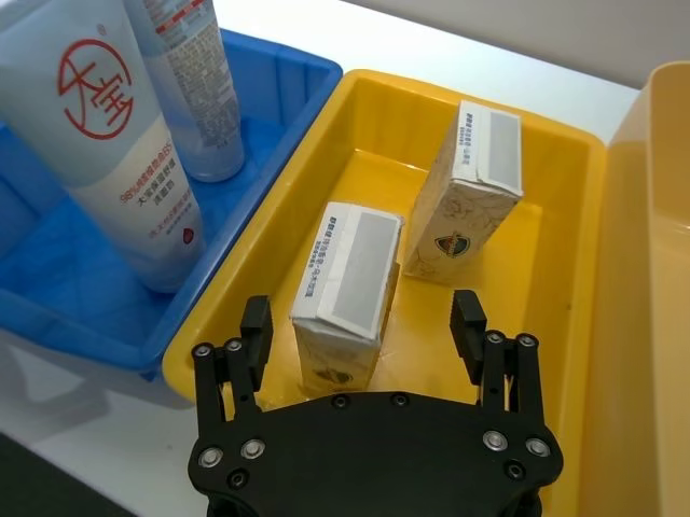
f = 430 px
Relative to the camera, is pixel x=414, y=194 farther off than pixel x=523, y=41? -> Nope.
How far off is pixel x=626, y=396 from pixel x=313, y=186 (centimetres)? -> 20.2 centimeters.
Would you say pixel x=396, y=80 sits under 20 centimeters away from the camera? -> Nope.
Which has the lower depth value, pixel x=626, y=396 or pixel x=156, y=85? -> Pixel x=626, y=396.
